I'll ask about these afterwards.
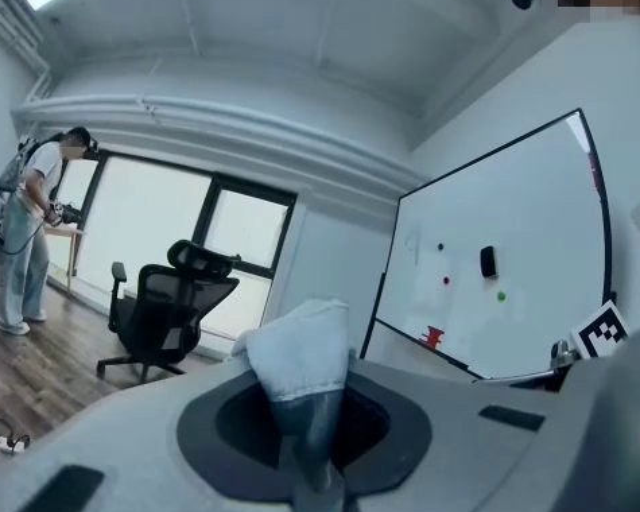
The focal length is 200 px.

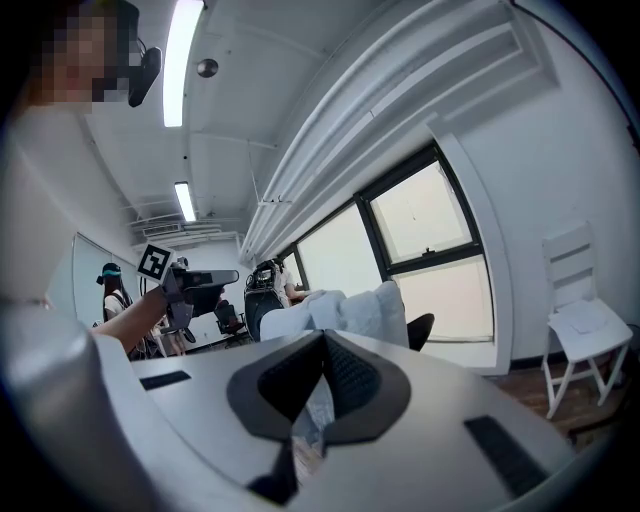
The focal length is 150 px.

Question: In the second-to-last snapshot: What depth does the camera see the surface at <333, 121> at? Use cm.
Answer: 182 centimetres

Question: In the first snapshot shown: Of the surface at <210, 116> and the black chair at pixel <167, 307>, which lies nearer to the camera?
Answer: The black chair at pixel <167, 307>

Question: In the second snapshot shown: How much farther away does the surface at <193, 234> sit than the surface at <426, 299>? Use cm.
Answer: 180 centimetres

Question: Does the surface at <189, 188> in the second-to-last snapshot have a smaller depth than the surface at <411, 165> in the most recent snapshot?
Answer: No

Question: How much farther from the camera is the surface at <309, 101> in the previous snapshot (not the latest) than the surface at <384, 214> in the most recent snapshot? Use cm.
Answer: 35 centimetres

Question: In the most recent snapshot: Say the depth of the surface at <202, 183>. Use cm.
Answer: 232 centimetres

